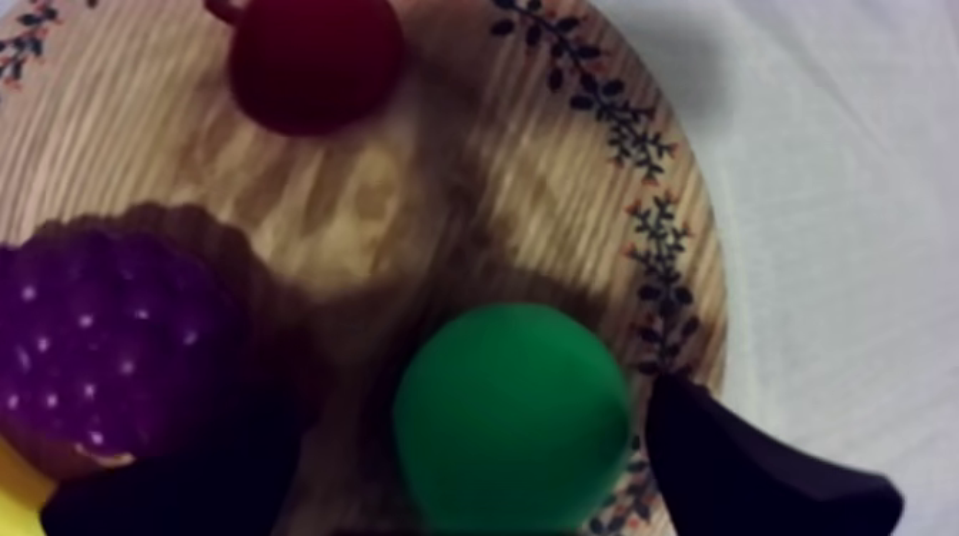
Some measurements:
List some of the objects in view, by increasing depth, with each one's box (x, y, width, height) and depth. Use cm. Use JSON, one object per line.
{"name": "purple toy grapes", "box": [0, 231, 248, 227], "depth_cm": 11.1}
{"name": "green ball", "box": [394, 304, 237, 229], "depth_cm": 12.4}
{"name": "round wooden plate", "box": [0, 0, 726, 535], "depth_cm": 15.0}

